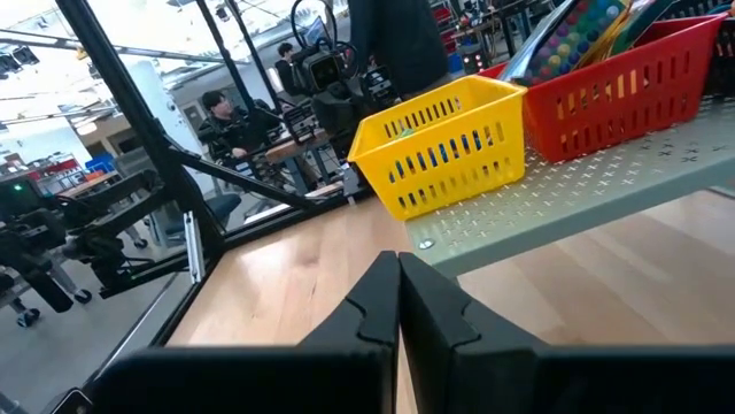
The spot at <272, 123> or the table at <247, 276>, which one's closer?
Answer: table at <247, 276>
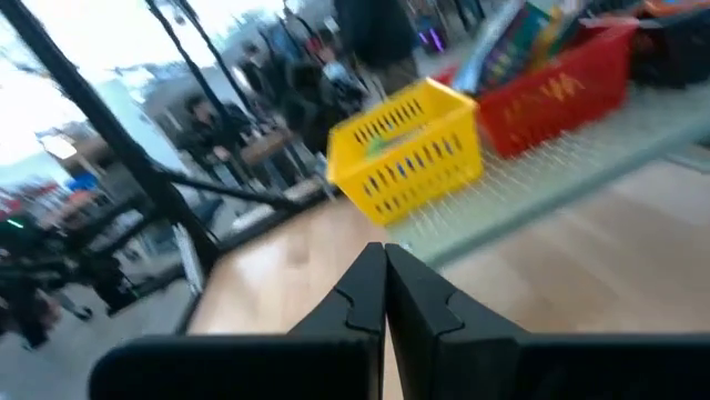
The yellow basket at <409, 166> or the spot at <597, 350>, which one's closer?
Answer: spot at <597, 350>
